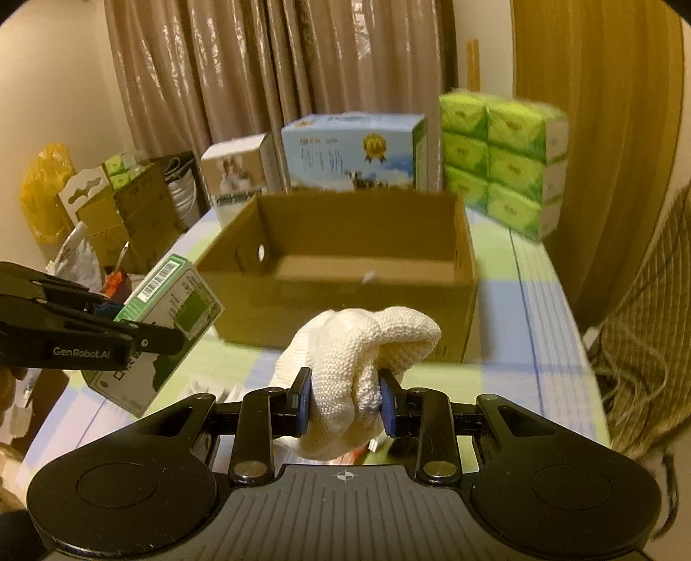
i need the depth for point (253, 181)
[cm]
61.7 centimetres

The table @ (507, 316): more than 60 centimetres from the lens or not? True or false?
false

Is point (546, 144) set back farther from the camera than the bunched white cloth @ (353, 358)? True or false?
true

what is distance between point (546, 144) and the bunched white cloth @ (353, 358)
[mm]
507 millimetres

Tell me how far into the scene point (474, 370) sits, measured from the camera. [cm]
36.6 centimetres

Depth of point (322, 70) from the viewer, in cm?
116.7 centimetres

